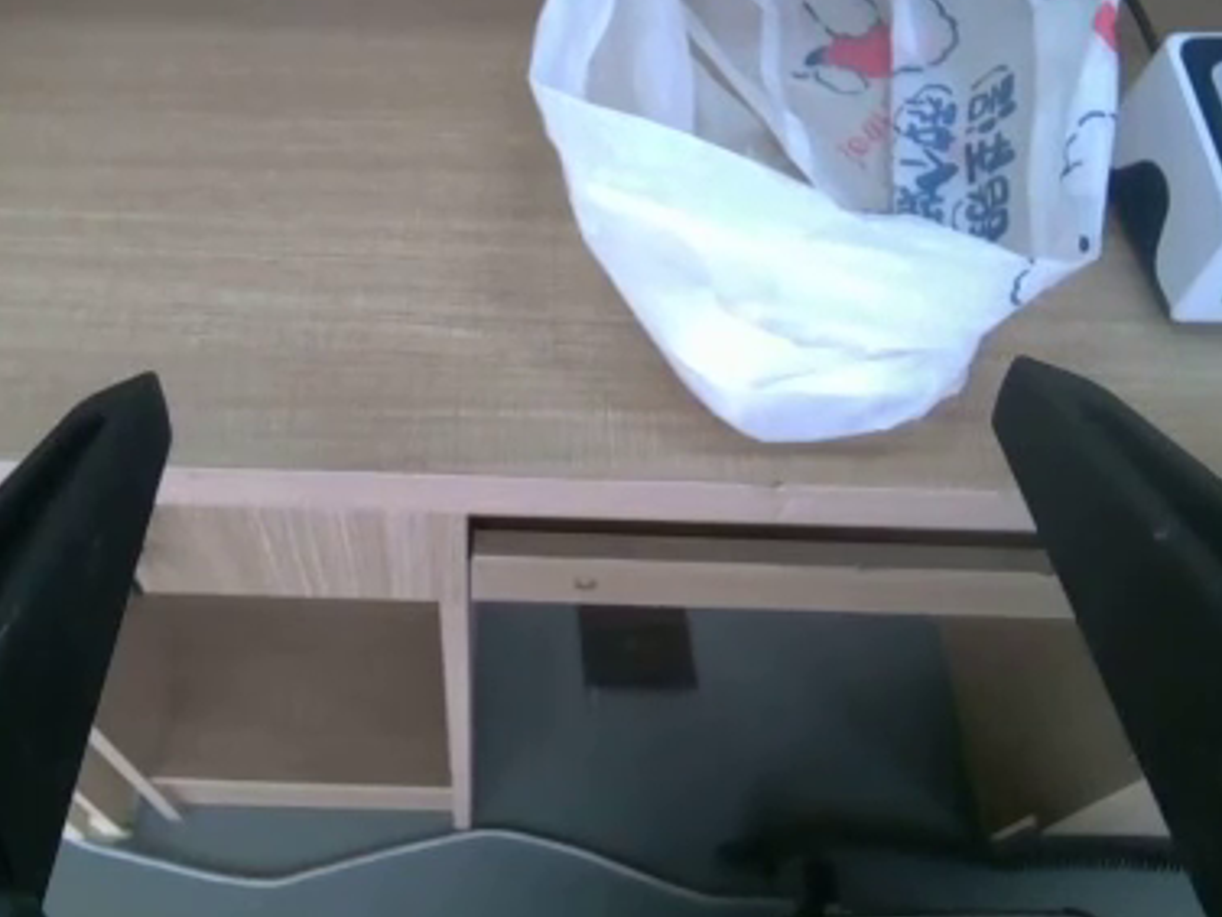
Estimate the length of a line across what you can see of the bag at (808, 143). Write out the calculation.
Physical size ≈ 21.1 cm
Edges: (557, 143), (1109, 143)
Size in pixels = 1109 - 557 = 552 px
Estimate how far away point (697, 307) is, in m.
0.383
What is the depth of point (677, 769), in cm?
104.7
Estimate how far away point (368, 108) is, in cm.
51.0
